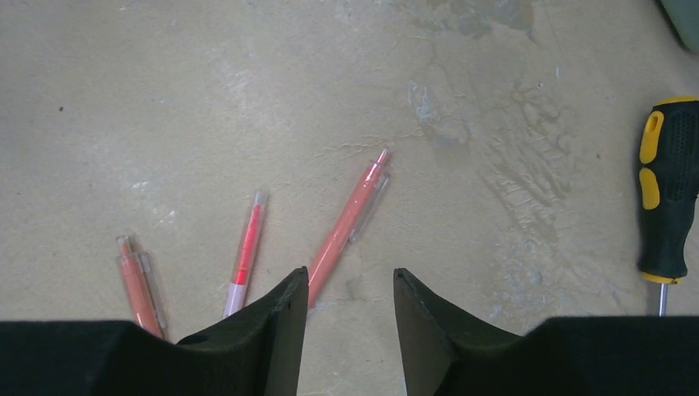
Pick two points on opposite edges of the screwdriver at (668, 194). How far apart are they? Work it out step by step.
Physical span ≈ 10.2 cm
Edges: (668, 285), (669, 98)
Apparent span = sqrt((669 - 668)^2 + (285 - 98)^2) = 187 px
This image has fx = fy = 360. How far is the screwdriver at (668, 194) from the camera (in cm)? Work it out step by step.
Depth = focal length * physical span / apparent span = 360 * 10.2 / 187 = 19.6 cm
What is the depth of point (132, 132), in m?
0.205
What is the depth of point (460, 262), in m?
0.211
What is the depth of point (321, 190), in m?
0.208
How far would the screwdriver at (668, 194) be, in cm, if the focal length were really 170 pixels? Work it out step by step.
Depth = focal length * physical span / apparent span = 170 * 10.2 / 187 = 9.3 cm
